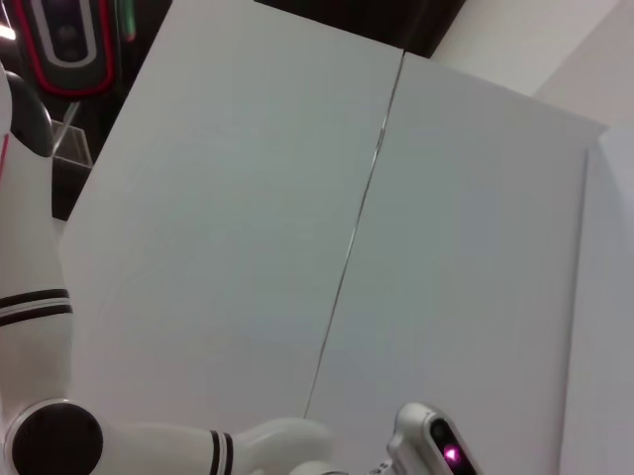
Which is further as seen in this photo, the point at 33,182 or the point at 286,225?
the point at 286,225

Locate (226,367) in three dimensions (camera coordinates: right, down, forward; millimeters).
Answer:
(-134, 177, 826)

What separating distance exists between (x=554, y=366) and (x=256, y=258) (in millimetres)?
500

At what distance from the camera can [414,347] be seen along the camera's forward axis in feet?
2.942

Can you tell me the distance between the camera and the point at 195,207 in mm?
886

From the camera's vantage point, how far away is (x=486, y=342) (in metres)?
0.932

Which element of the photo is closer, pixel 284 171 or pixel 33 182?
pixel 33 182

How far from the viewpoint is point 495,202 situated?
1.008 meters

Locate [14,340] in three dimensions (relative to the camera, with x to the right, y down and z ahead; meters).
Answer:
(-0.224, 0.074, 0.438)

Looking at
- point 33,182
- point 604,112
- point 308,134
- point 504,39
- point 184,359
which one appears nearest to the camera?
point 33,182

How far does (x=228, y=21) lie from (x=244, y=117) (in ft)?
0.577

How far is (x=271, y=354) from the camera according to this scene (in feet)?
2.769

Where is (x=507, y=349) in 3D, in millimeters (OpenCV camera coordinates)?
(286, 172, 938)

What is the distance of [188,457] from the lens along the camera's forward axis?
47.0 cm

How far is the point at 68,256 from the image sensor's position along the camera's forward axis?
32.62 inches

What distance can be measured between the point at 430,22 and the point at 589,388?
127.12 inches

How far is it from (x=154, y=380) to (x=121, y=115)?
0.400 m

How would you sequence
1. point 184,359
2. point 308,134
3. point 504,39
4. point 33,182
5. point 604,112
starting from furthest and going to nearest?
point 504,39 → point 604,112 → point 308,134 → point 184,359 → point 33,182

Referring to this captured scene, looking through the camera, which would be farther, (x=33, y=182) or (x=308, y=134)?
(x=308, y=134)

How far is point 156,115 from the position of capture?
91.9cm

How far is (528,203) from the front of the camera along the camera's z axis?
102.6 cm

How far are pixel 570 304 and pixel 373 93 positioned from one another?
0.478 metres

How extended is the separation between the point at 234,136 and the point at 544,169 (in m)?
0.540
